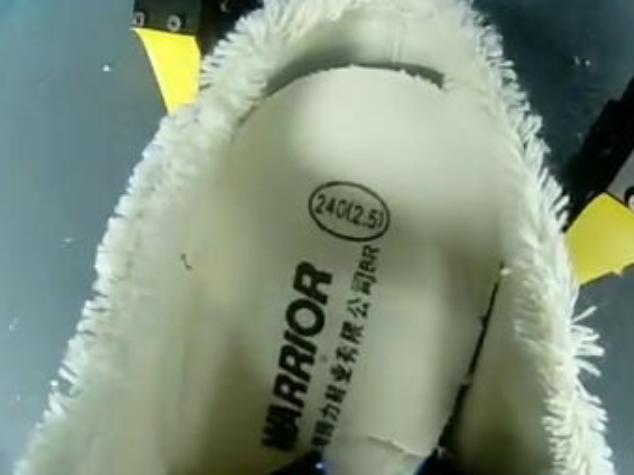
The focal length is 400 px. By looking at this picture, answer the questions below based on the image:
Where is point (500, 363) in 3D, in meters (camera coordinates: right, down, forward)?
(0.035, 0.023, 0.067)

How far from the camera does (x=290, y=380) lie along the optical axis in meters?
0.086

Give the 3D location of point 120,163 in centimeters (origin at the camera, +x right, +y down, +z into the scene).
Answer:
(-6.4, -2.7, 11.7)

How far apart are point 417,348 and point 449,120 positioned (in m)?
0.048

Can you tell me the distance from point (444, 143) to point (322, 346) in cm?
5.0

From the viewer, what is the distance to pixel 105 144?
0.118 m

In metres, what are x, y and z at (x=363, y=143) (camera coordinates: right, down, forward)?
(0.009, -0.019, 0.079)

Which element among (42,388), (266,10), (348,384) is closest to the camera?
(266,10)

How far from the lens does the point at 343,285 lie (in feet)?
0.273

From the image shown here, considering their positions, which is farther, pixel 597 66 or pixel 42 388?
pixel 42 388

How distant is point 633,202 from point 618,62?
0.240ft

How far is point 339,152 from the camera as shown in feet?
0.263

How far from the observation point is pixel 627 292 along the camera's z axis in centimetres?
9.0

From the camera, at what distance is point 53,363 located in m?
0.127

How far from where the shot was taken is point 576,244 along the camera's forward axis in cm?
6.2

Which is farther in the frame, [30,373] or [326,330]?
[30,373]

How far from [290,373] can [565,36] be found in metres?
0.123

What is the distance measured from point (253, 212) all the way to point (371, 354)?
0.040 m

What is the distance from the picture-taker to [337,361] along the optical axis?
0.084 metres

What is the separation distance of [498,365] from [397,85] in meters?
0.059

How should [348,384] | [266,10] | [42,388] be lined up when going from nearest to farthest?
1. [266,10]
2. [348,384]
3. [42,388]

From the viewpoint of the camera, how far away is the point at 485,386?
0.072m

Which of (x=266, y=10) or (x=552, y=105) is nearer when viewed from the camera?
(x=266, y=10)
